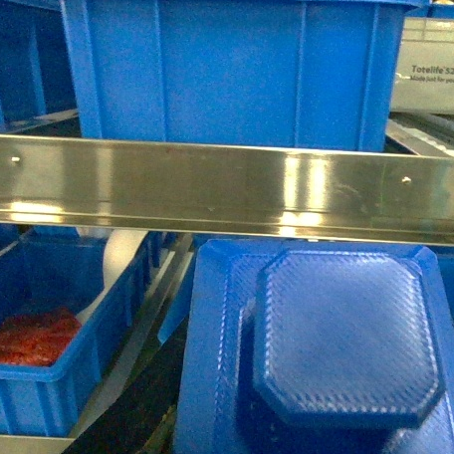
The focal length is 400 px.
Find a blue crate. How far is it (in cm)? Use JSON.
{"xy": [181, 60], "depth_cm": 37.6}
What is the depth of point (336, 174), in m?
0.41
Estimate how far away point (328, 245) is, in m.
0.07
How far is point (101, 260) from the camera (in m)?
1.06
